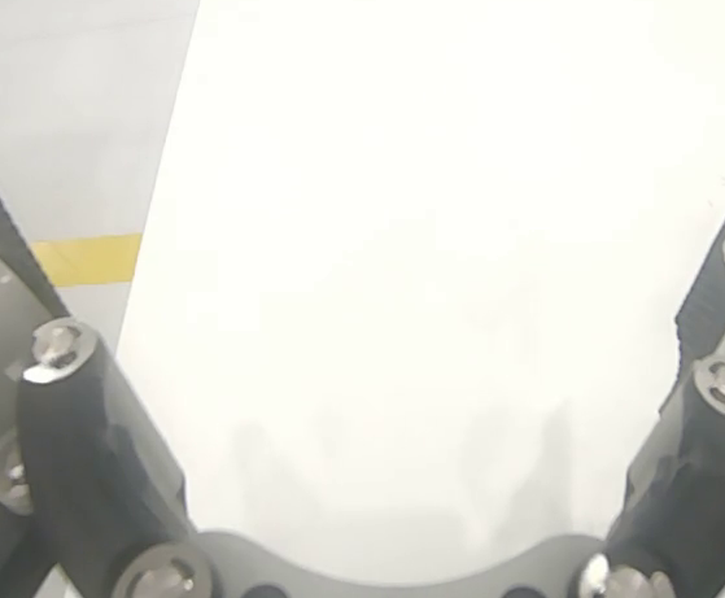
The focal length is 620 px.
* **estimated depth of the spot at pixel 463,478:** 25.9 cm
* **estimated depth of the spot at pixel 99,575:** 7.3 cm
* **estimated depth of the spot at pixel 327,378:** 28.8 cm
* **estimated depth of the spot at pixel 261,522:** 26.9 cm
